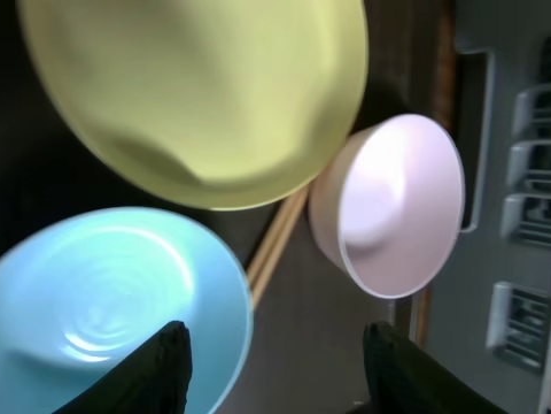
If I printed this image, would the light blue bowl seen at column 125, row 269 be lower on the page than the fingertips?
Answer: No.
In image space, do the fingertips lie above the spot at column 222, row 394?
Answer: Yes.
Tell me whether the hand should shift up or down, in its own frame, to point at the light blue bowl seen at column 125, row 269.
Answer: Down.
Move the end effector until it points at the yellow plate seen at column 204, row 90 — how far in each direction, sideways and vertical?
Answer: 3.8 cm to the left / 4.0 cm up.
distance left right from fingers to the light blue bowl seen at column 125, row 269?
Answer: 7.8 cm to the left.
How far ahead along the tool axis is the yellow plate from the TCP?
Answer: Around 14.3 cm.
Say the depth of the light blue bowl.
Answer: Around 19.5 cm.
